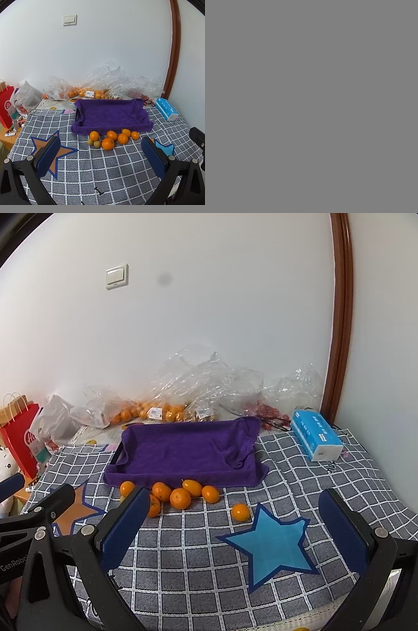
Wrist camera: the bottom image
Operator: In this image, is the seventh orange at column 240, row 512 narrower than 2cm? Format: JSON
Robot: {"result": false}
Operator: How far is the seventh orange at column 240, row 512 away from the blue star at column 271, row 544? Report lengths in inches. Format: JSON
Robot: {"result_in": 3.1}
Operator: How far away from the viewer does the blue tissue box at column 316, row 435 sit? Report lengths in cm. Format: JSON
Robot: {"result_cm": 45.5}
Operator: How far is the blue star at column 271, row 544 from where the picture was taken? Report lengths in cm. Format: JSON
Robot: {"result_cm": 28.7}
